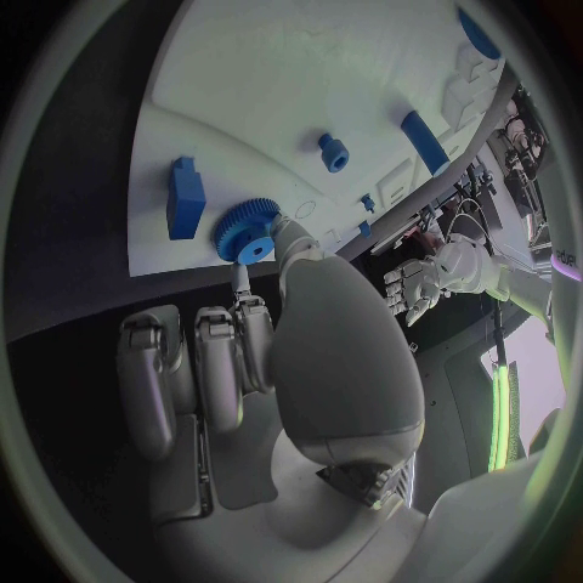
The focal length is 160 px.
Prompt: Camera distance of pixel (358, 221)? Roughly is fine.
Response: 11 inches

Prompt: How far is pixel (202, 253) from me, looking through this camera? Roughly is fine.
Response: 5 inches

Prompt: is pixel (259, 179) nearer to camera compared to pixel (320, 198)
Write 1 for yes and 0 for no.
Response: 1

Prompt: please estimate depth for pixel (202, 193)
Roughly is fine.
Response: 2 inches

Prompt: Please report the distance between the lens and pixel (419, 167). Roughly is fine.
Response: 6 inches

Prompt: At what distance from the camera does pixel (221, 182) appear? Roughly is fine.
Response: 3 inches

